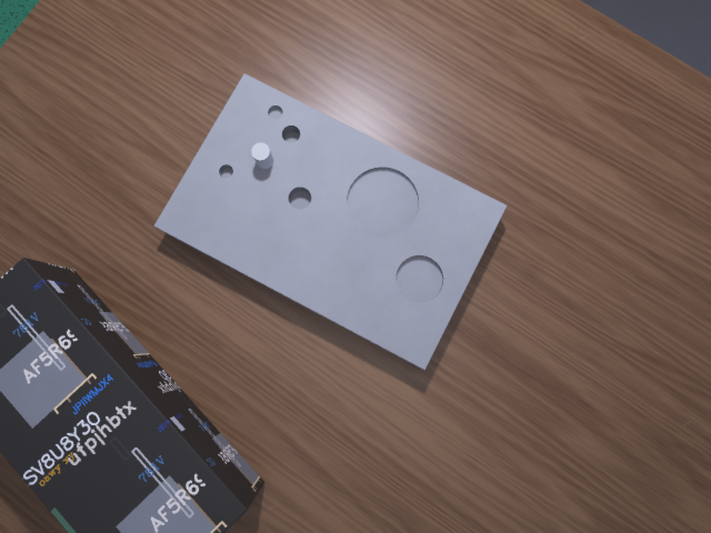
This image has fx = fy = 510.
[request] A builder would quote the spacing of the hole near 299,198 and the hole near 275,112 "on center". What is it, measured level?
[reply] 7 cm
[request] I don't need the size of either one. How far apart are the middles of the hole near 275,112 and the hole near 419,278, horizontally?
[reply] 16 cm
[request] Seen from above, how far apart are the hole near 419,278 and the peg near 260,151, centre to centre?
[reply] 14 cm
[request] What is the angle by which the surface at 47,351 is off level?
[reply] 0°
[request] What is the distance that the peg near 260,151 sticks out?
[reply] 2 cm
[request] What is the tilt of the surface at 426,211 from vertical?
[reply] 90°
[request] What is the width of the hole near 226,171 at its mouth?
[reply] 1 cm
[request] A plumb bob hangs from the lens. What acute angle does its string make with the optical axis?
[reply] 8°
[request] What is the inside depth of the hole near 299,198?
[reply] 1 cm
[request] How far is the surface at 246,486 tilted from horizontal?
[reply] 90°
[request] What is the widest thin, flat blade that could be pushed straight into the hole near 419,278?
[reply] 3 cm
